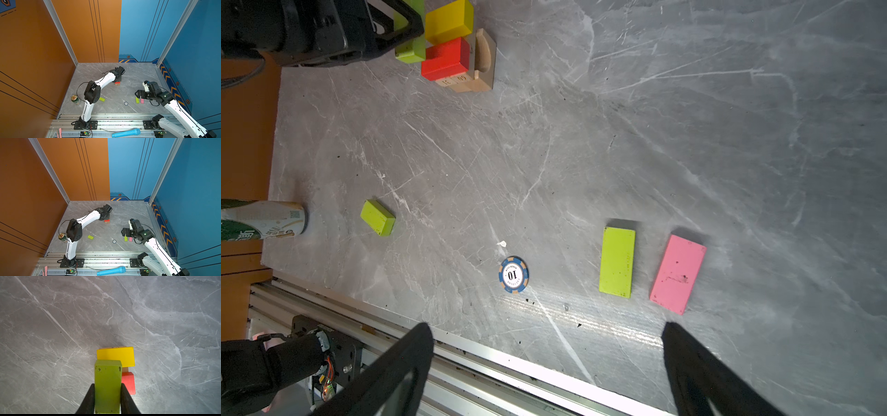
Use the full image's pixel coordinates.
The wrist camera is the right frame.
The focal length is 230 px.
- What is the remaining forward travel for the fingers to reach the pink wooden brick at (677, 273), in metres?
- Estimated 0.094 m.
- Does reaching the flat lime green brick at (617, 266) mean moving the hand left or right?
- Right, I think.
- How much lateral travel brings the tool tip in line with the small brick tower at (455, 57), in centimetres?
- 9.7 cm left, approximately.
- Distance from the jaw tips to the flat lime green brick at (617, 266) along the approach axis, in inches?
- 4.4 in from the fingertips.
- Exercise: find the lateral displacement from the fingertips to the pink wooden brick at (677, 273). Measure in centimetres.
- I'd say 11.7 cm right.
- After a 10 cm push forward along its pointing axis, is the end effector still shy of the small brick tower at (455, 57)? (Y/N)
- Y
